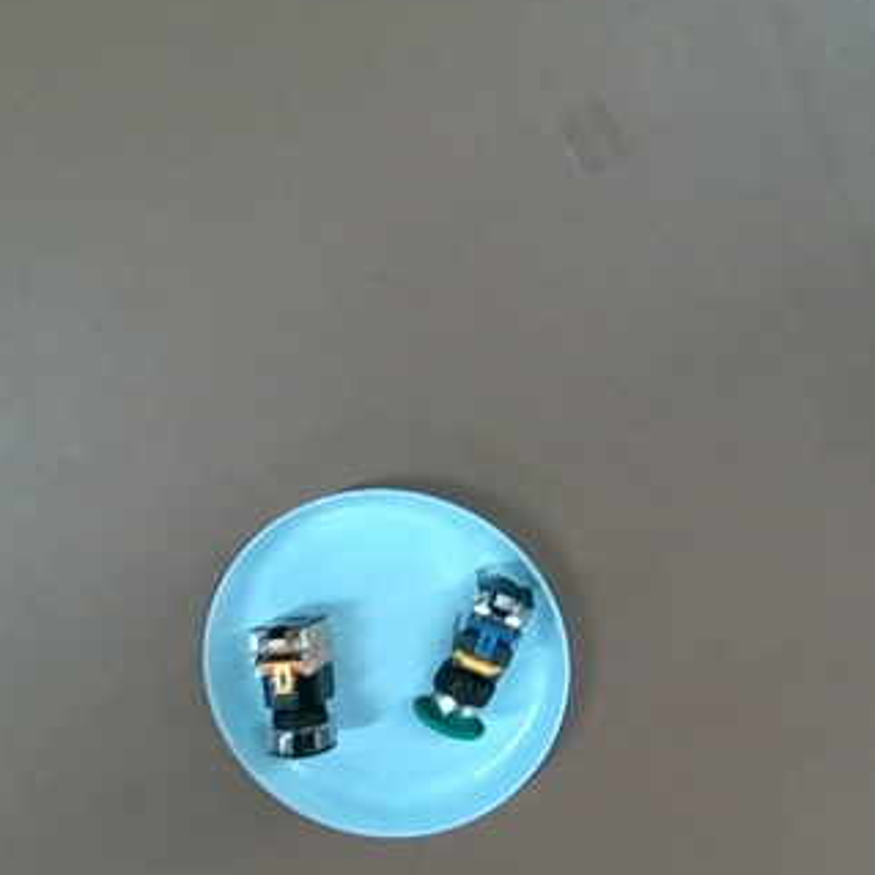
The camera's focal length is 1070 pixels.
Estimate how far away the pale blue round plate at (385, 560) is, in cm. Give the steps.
Physical size ≈ 18.6 cm
Opposite edges: (204, 662), (569, 662)
Size in pixels = 569 − 204 = 365 px
Distance from the camera = focal length × physical size ÷ size in pixels = 1070 × 18.6 ÷ 365 = 54.5 cm
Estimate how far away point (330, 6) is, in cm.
48.6
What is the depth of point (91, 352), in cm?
53.2
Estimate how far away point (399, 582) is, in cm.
54.1
